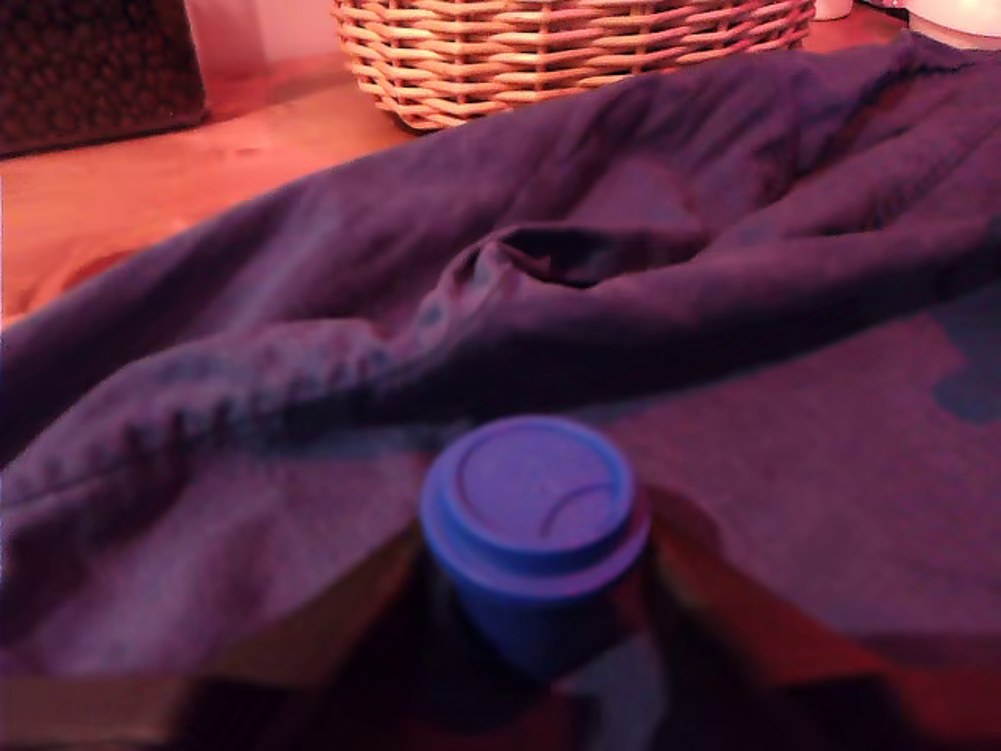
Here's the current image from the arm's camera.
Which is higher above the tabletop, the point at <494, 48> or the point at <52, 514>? The point at <494, 48> is higher.
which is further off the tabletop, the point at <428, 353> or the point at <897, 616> The point at <428, 353> is higher.
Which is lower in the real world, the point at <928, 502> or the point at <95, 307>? The point at <928, 502> is lower.
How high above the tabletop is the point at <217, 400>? Its height is 25 millimetres.
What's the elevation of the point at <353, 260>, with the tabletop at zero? It's 29 millimetres up.
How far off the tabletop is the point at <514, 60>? It's 44 millimetres up.
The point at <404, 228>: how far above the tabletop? It's 30 millimetres up.
